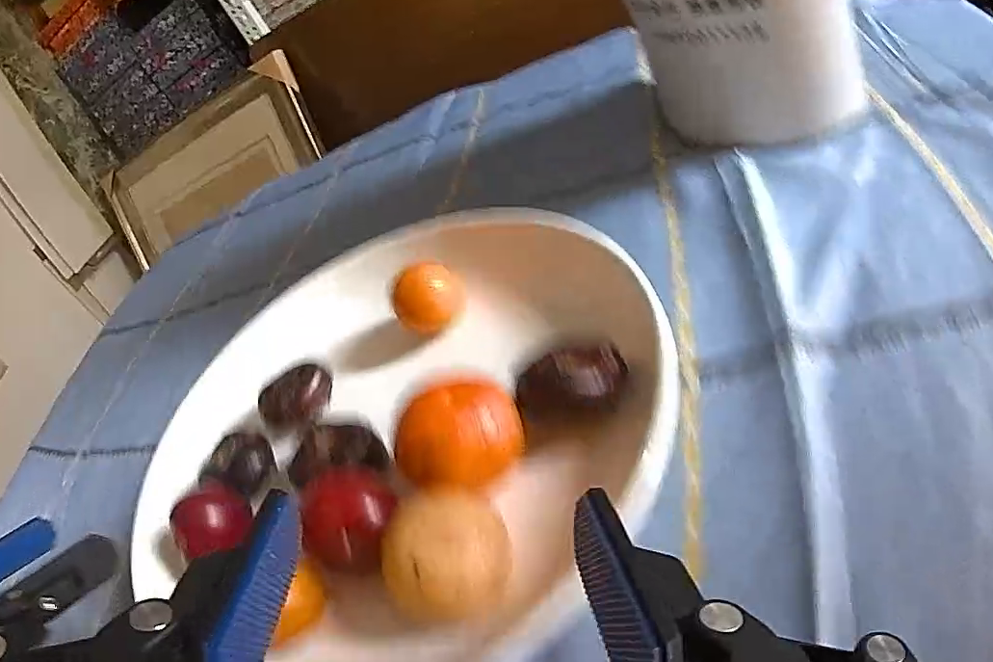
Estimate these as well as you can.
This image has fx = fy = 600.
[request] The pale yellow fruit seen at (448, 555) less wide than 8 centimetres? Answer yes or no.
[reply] Yes
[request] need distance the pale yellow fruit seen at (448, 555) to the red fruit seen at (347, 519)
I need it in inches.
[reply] approx 1.7 inches
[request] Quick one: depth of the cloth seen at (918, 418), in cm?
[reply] That's 15.3 centimetres.
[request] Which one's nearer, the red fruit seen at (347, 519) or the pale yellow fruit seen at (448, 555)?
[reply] Closer: the pale yellow fruit
